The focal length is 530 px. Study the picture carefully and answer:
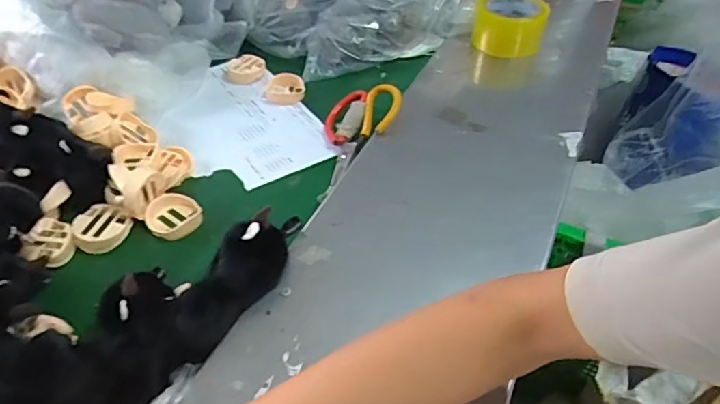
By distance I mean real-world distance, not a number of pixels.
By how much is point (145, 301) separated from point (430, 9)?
25.11 inches

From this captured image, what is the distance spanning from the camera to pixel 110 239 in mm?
559

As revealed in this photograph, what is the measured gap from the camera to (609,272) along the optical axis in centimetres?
30.9

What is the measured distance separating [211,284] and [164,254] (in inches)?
5.08

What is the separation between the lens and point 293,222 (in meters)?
0.547

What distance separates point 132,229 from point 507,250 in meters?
0.402

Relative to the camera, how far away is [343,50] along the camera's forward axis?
813 millimetres

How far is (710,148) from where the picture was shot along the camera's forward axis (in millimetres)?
904

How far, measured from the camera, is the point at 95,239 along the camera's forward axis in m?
0.547

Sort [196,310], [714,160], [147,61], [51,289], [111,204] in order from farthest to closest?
1. [714,160]
2. [147,61]
3. [111,204]
4. [51,289]
5. [196,310]

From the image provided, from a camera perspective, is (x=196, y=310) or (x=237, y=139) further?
(x=237, y=139)

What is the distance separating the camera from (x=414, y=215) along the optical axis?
0.575 m

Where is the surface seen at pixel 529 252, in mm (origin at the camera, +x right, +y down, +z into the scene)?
(175, 52, 549)

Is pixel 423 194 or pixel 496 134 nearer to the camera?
pixel 423 194

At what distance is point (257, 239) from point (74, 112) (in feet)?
1.257

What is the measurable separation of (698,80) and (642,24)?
48.0 cm

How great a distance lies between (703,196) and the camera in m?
0.713

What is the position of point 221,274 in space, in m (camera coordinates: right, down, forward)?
(-0.123, 0.065, 0.471)

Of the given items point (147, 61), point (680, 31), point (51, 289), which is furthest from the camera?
point (680, 31)

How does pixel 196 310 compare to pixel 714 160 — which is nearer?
pixel 196 310

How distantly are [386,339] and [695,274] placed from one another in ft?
0.612

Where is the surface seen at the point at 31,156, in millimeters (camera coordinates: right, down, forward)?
(-345, -48, 555)

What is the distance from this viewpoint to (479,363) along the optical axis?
13.95 inches
